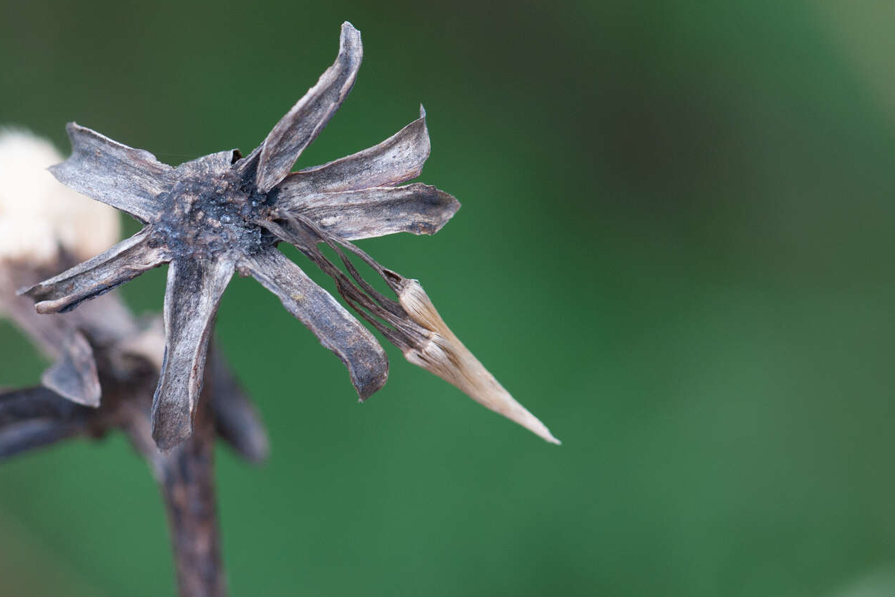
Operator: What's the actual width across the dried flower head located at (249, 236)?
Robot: 1.4 centimetres
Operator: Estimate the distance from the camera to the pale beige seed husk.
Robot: 4.4 centimetres
